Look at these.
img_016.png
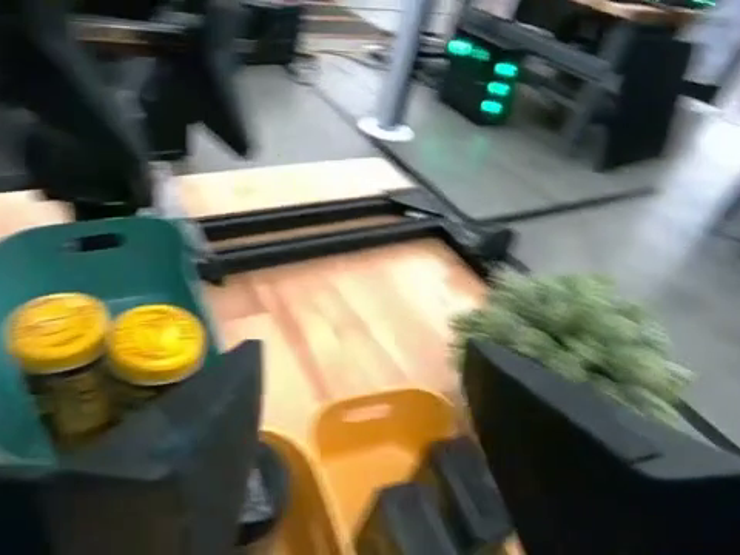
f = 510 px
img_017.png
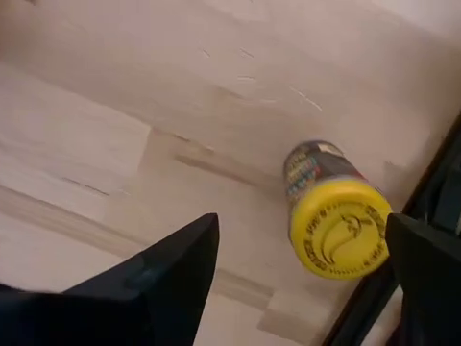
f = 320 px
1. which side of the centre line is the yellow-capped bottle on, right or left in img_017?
Right
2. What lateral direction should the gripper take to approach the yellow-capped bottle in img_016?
Left
